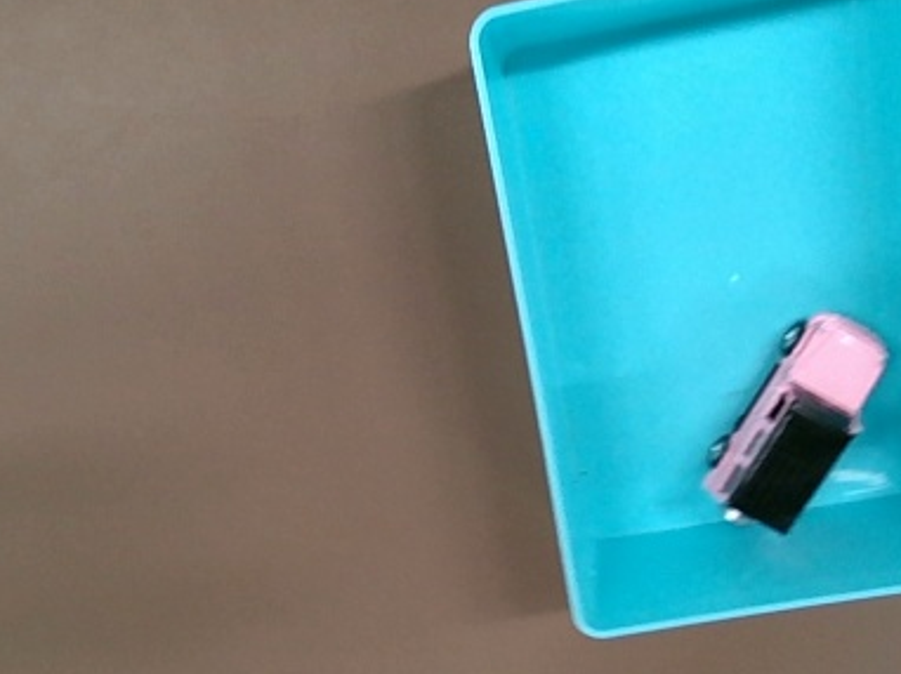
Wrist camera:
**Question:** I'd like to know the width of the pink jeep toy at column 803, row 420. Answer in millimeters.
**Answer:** 54mm wide.

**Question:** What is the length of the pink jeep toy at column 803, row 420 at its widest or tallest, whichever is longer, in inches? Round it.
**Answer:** 5in.

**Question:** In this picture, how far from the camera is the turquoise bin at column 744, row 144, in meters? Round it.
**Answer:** 0.51m from the camera.

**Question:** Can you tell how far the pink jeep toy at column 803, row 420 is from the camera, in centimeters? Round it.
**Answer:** The pink jeep toy at column 803, row 420 sits about 48cm away.

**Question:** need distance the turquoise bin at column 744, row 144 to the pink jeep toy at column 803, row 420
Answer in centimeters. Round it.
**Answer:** My estimate is 16cm.

